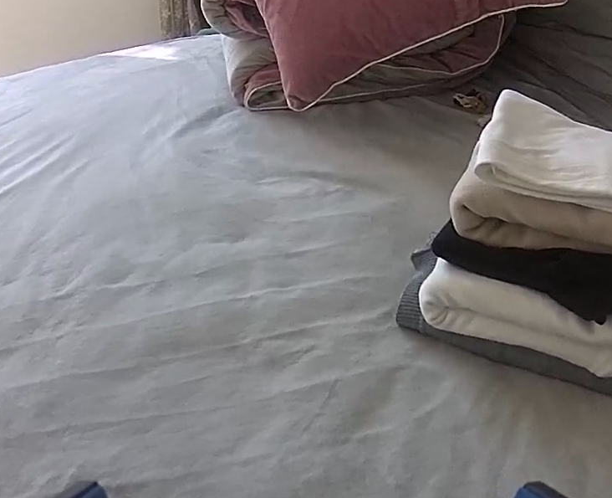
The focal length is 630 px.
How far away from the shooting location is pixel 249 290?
57.0cm

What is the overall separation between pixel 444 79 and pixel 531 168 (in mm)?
667

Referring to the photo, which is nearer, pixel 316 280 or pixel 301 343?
pixel 301 343

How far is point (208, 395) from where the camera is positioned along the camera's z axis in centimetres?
45.6

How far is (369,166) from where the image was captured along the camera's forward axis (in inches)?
30.95

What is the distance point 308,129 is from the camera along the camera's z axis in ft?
3.02

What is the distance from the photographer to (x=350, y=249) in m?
0.62

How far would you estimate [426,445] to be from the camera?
0.41 metres

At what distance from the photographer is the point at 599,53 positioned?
0.85 meters

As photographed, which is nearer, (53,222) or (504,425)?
(504,425)

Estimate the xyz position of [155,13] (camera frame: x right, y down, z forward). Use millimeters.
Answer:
(-610, -983, 2411)

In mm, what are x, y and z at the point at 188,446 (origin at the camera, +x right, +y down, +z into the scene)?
(-82, 134, 411)

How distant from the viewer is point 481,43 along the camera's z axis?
1009 mm

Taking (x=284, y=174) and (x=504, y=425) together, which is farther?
(x=284, y=174)

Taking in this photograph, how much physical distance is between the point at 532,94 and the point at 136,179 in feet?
2.11

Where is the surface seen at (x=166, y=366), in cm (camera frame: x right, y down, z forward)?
(-11.1, 9.2, 48.5)

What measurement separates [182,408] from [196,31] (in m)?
2.12

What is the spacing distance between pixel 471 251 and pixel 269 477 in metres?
0.23

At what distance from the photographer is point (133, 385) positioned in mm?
467

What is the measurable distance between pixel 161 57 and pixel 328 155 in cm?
76.4

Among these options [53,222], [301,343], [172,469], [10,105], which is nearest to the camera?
[172,469]

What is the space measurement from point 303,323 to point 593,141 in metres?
0.28

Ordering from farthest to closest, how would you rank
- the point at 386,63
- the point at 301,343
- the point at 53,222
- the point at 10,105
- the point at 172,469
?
1. the point at 10,105
2. the point at 386,63
3. the point at 53,222
4. the point at 301,343
5. the point at 172,469
